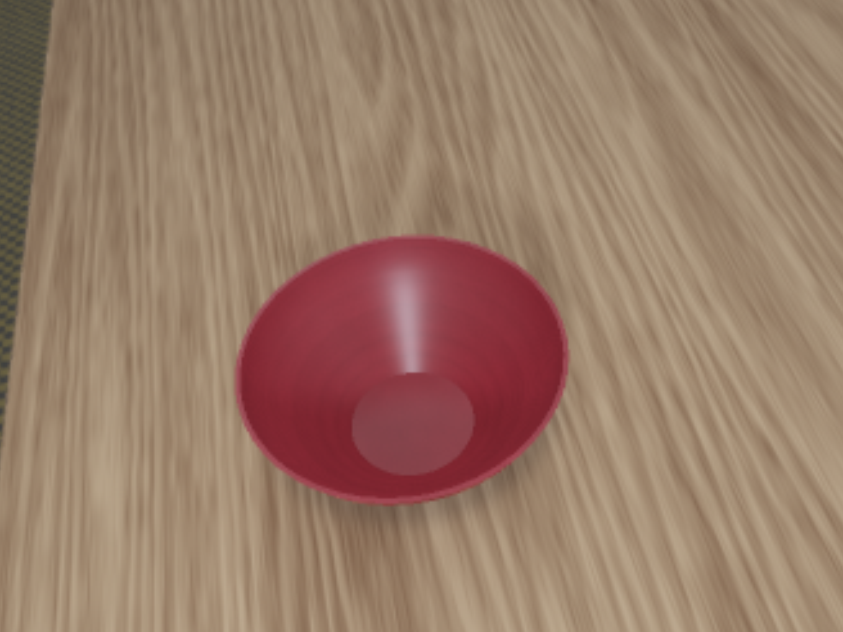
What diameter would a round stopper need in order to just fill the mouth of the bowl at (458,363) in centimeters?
9.6 cm
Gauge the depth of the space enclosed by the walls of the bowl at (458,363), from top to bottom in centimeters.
3.6 cm
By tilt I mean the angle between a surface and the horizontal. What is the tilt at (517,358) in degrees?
51°
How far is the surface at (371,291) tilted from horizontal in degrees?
53°
